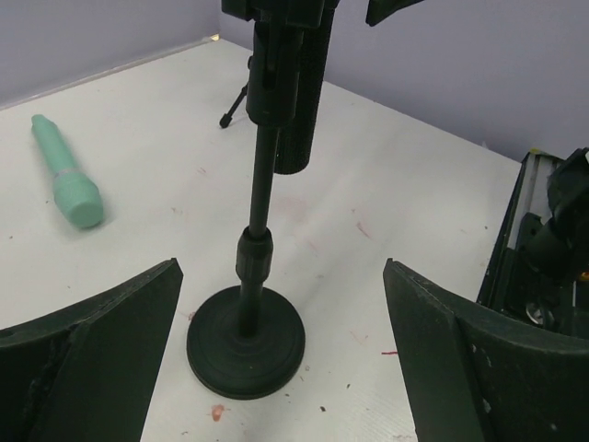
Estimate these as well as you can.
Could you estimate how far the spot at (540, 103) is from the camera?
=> 61.7 cm from the camera.
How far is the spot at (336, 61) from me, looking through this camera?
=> Its depth is about 76.4 cm.
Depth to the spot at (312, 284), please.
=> 39.7 cm, roughly.
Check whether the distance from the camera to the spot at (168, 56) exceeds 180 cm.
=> No
